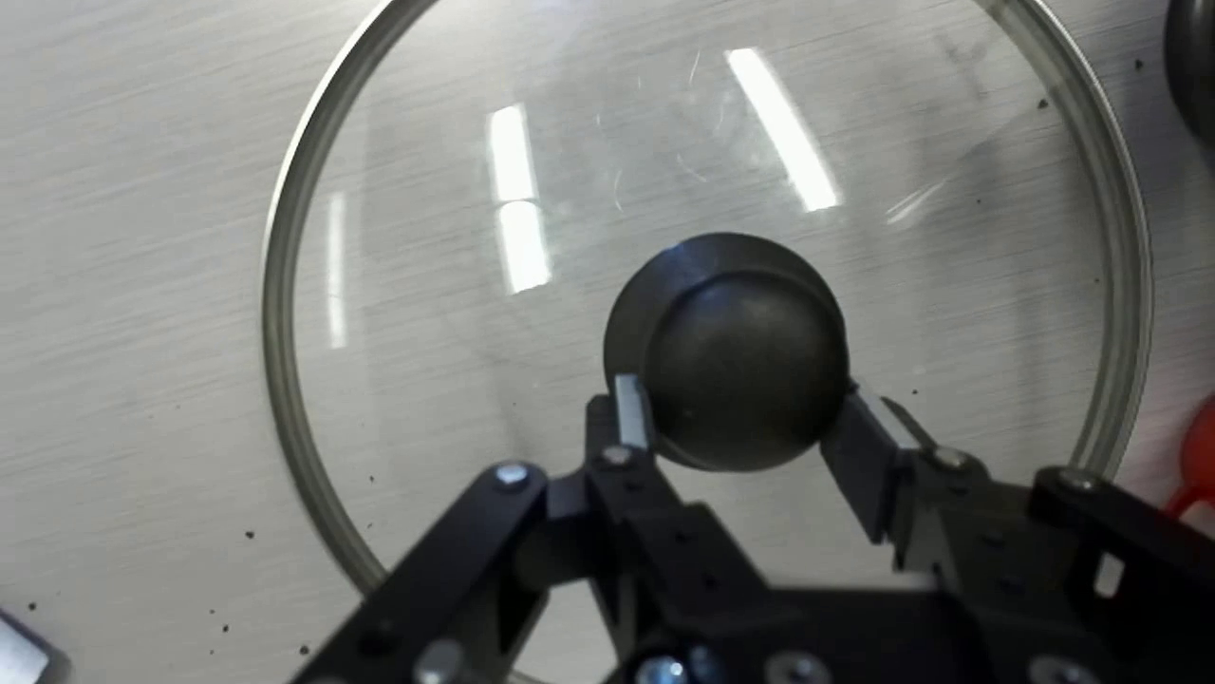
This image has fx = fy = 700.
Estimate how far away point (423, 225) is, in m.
0.317
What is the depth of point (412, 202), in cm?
31.3
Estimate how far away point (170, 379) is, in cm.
34.3
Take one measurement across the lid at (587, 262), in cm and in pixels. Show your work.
Actual span ~ 24.5 cm
Endpoints: (263, 313), (1133, 177)
Span in the image = sqrt((1133 - 263)**2 + (313 - 177)**2) = 881 px
